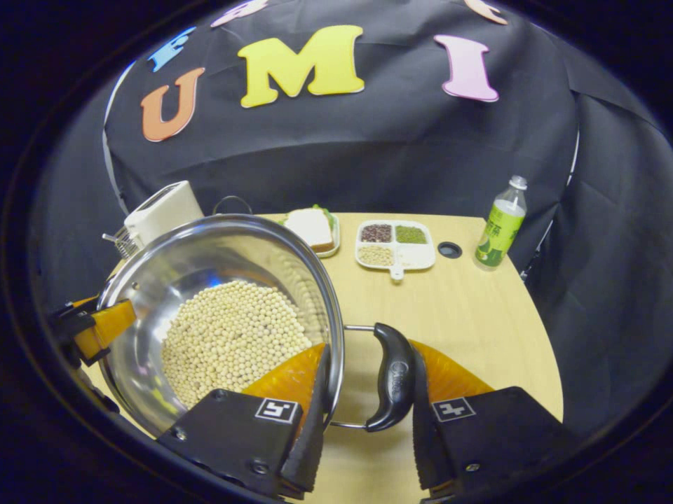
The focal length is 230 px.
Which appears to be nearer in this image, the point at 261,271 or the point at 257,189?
the point at 261,271

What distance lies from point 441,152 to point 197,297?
664 millimetres

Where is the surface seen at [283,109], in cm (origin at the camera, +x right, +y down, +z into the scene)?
(-16.0, -44.4, 49.3)

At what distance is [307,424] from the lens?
0.056m

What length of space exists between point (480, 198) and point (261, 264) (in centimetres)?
69.1

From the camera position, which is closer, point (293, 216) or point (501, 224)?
point (501, 224)

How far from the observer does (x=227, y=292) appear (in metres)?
0.224

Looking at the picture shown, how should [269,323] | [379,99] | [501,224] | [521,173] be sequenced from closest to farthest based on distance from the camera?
[269,323] → [501,224] → [379,99] → [521,173]

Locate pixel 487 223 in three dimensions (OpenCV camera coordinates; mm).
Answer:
(267, -60, 334)

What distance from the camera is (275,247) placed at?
0.190m

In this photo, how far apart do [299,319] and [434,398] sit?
14.5cm

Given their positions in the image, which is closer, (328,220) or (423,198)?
(328,220)

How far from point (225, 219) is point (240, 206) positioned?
1.748 feet

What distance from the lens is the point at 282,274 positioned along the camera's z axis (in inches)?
7.94

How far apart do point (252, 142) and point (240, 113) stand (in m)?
0.124

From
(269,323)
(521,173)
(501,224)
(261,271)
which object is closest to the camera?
(269,323)

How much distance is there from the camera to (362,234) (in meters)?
0.473

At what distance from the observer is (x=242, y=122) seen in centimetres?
51.8

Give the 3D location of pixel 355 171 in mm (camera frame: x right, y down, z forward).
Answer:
(48, -262, 604)

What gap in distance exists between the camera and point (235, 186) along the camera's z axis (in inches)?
25.64

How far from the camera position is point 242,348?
178 mm

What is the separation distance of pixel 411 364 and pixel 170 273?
265mm

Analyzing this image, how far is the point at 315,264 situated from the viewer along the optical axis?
148mm
